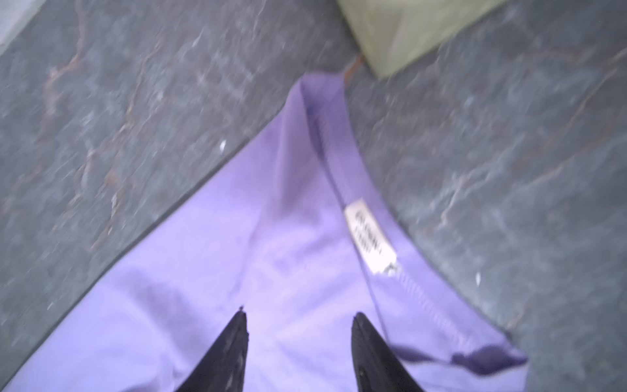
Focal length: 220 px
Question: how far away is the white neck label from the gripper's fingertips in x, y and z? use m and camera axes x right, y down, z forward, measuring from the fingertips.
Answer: 0.047, -0.021, 0.044

